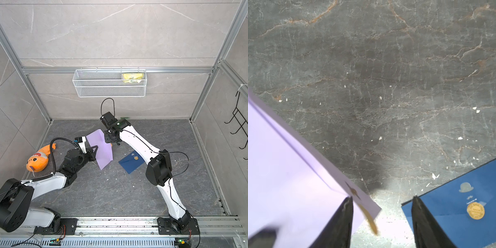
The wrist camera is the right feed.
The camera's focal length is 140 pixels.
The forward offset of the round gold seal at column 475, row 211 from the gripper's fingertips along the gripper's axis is 84 millimetres.
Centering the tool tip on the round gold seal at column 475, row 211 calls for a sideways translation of 151 millimetres to the right.
